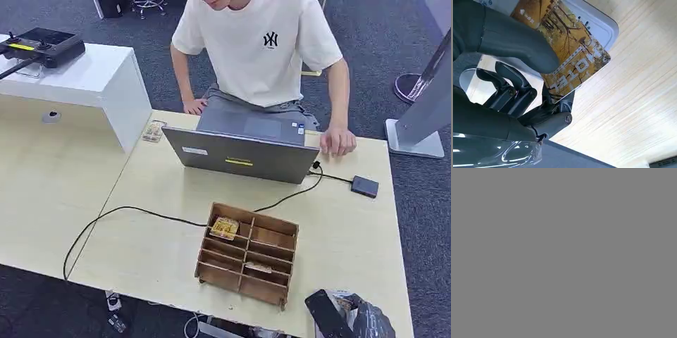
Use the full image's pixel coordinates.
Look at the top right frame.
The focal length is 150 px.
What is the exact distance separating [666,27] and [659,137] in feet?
0.692

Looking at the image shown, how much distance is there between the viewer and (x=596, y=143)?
28.8 centimetres

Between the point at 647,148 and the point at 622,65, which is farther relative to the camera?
the point at 647,148

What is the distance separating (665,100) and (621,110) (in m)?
0.062

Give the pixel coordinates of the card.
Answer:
(573,59)

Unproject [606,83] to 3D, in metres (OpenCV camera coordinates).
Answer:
(0.052, -0.001, 0.197)

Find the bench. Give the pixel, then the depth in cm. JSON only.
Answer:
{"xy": [660, 91], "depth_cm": 21.0}

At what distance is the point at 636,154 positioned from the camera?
32.2cm

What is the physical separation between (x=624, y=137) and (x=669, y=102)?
0.099 m

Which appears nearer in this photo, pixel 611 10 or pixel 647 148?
pixel 611 10

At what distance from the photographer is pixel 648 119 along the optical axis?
24.8 centimetres

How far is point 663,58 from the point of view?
0.178m

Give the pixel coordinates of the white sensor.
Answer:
[604,26]

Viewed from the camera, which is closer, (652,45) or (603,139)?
(652,45)

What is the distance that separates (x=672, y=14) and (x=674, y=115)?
165 mm

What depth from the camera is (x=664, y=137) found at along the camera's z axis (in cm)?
28.5

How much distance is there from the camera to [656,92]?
212 millimetres

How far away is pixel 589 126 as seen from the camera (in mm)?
252

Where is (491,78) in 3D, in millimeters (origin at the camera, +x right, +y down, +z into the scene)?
(-78, -6, 156)

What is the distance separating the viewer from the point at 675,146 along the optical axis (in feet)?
0.999
